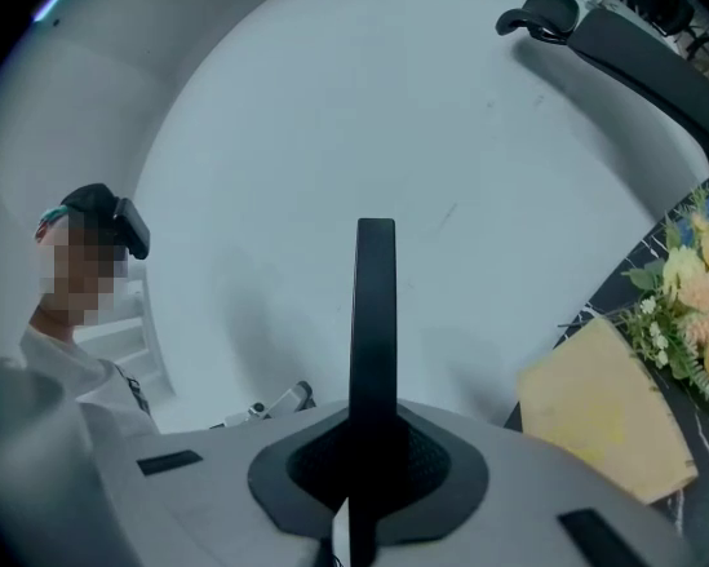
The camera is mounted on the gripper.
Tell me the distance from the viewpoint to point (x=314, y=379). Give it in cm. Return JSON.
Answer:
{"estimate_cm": 45}
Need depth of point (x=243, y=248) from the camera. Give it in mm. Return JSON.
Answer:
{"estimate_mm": 493}
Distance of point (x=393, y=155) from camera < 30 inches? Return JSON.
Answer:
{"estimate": true}
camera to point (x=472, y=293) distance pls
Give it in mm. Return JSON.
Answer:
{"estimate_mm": 331}
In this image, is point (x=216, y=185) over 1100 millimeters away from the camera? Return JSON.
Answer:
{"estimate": false}
